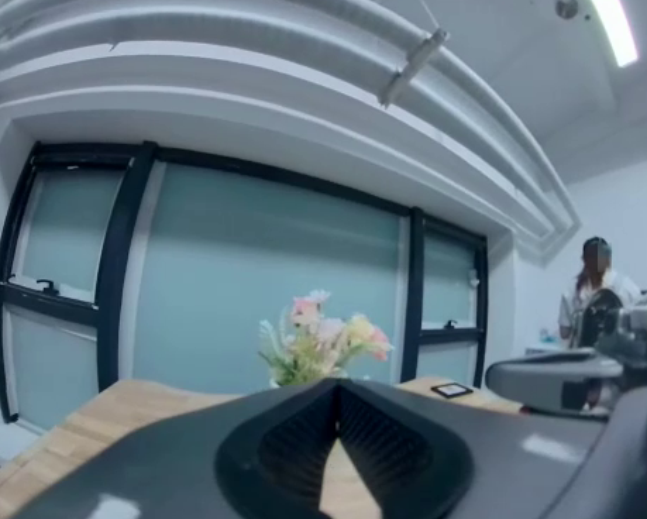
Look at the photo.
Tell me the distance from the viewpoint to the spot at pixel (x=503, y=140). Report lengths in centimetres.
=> The spot at pixel (x=503, y=140) sits 104.6 cm from the camera.
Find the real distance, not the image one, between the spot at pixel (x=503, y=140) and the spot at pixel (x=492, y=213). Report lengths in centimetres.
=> A string stretched from the spot at pixel (x=503, y=140) to the spot at pixel (x=492, y=213) would measure 58.3 cm.
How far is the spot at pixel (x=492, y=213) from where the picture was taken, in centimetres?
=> The depth of the spot at pixel (x=492, y=213) is 141.0 cm.
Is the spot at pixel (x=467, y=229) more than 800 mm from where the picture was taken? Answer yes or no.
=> yes
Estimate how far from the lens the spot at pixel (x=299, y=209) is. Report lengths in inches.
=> From the viewpoint of this photo, the spot at pixel (x=299, y=209) is 48.4 in away.
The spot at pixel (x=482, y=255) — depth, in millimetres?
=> In this image, the depth of the spot at pixel (x=482, y=255) is roughly 1717 mm.
